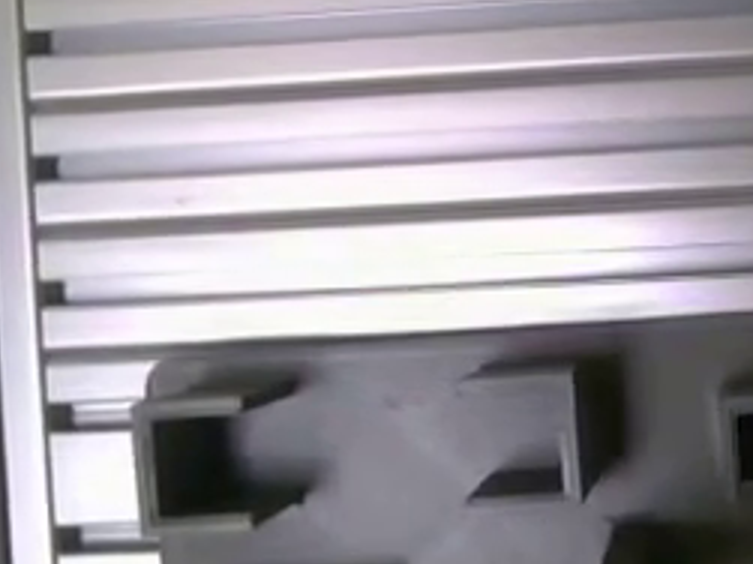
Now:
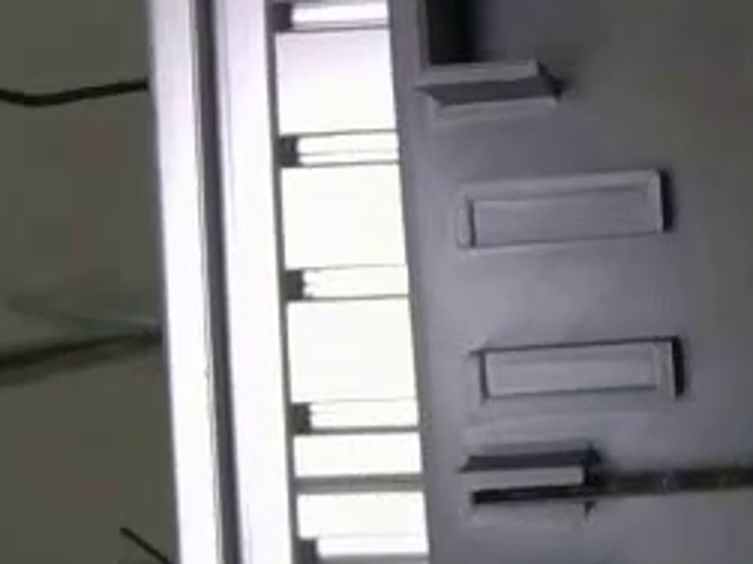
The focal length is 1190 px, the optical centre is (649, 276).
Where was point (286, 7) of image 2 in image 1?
[62, 407]
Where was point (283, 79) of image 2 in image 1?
[59, 475]
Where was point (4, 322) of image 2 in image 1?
out of view
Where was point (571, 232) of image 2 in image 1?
out of view
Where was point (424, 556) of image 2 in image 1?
out of view
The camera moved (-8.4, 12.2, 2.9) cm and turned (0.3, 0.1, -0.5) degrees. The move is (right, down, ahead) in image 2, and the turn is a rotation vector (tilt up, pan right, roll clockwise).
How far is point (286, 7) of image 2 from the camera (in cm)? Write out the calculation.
Match in image 1: (62, 407)
Lens distortion: small
Corrected for the turn = (62, 407) rotated by (-0.3, -0.1, 0.5) degrees = (58, 408)
Parallax in y = 408 - 7 = 401 px
Pixels from centre = 408 - 276 = 132 px
Depth = (focal length · move down - pixels from centre · move ahead) / parallax = (1190 · 12.2 - 132 · 2.9) / 401 = (14518 - 382.8) / 401 = 14135.2 / 401 = 35.2 cm
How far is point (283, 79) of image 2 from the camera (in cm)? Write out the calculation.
Match in image 1: (59, 475)
Lens distortion: small
Corrected for the turn = (59, 475) rotated by (-0.3, -0.1, 0.5) degrees = (54, 476)
Parallax in y = 476 - 79 = 397 px
Pixels from centre = 476 - 276 = 200 px
Depth = (focal length · move down - pixels from centre · move ahead) / parallax = (1190 · 12.2 - 200 · 2.9) / 397 = (14518 - 580) / 397 = 13938 / 397 = 35.1 cm
